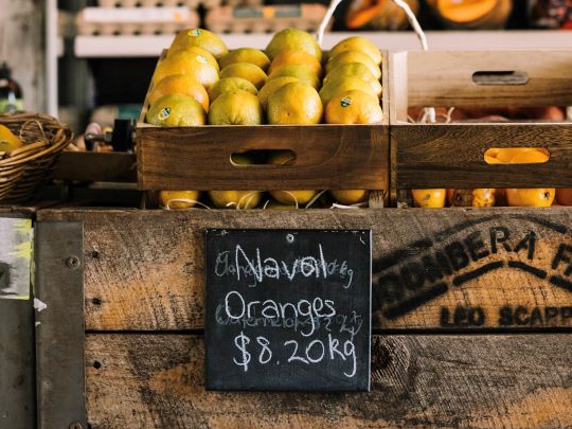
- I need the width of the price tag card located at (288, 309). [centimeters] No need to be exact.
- About 23 cm across.
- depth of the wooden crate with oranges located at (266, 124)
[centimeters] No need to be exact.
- Roughly 211 cm.
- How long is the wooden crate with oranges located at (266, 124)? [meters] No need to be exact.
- 0.35 m, roughly.
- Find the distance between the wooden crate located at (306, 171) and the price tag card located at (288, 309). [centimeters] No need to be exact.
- They're about 19 cm apart.
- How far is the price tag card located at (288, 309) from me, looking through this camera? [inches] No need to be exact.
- It's 80 in away.
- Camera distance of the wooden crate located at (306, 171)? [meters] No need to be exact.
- It's about 2.05 m away.
